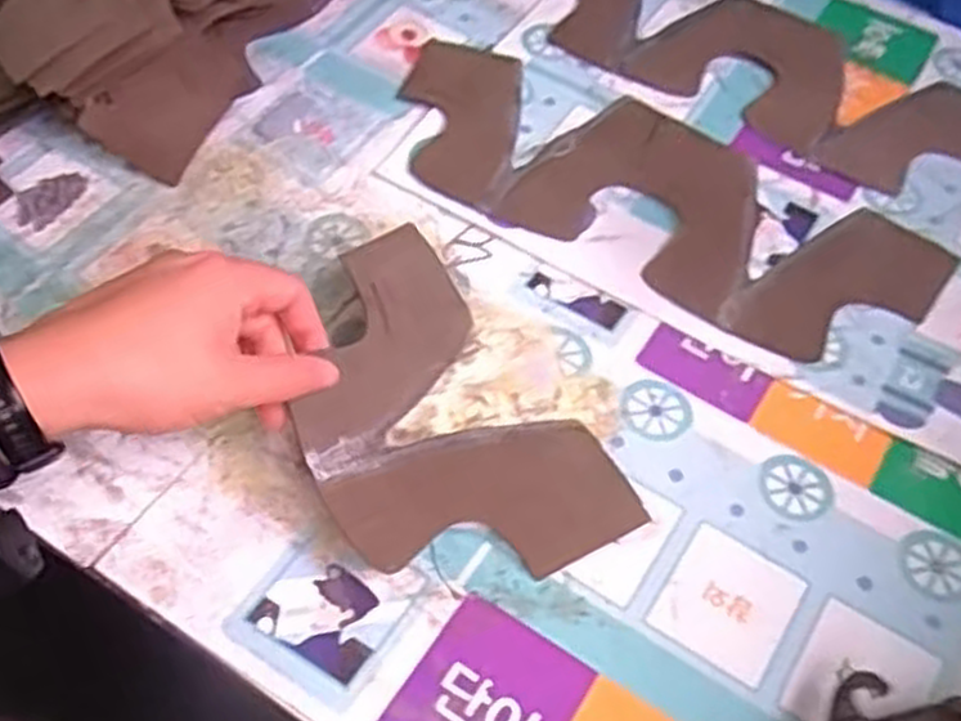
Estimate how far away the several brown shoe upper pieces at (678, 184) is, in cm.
61.6
